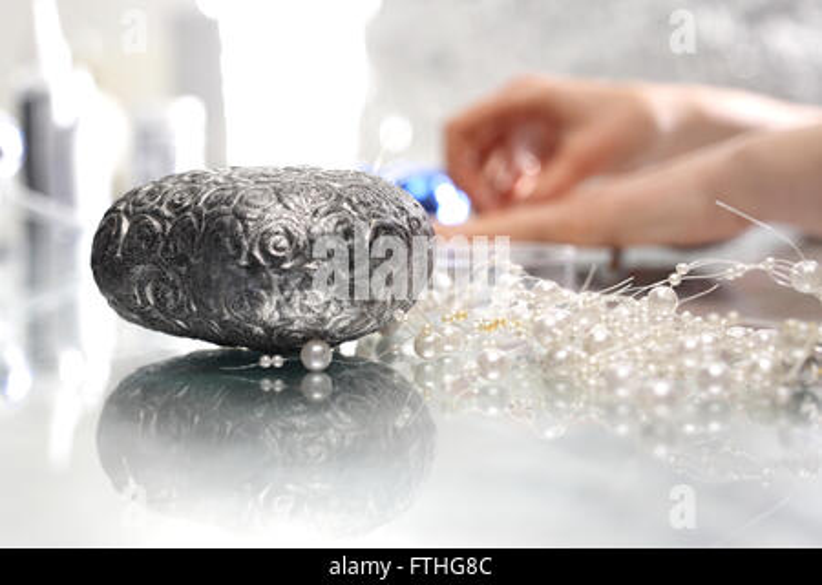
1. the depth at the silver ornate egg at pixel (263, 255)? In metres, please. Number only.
0.337
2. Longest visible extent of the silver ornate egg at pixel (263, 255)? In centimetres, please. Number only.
9.0
